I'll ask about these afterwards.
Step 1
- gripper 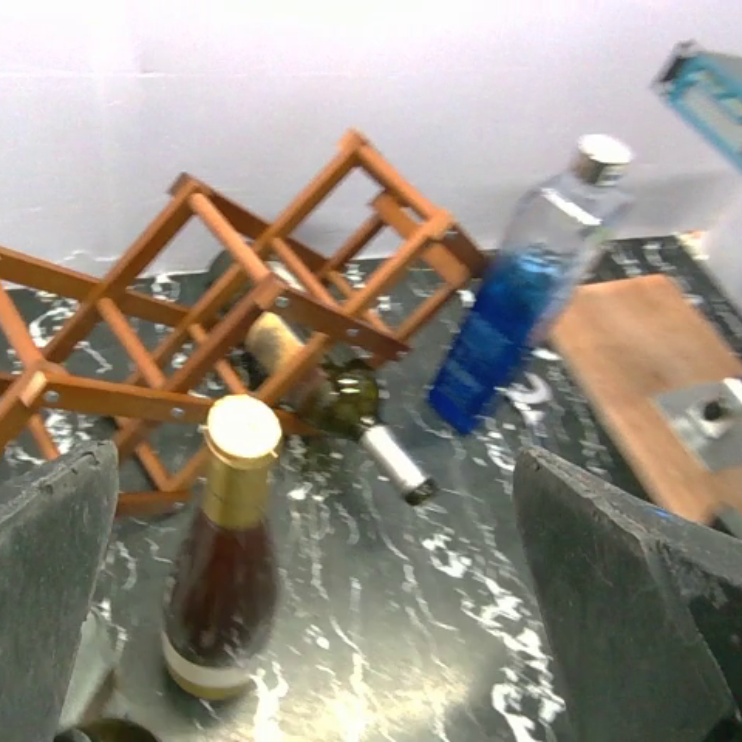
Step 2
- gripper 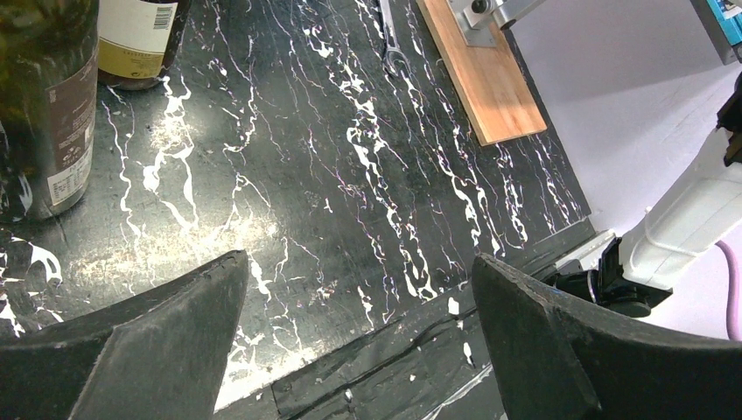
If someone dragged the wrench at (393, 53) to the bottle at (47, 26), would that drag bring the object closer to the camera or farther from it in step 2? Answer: Closer
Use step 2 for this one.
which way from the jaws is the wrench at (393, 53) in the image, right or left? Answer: Right
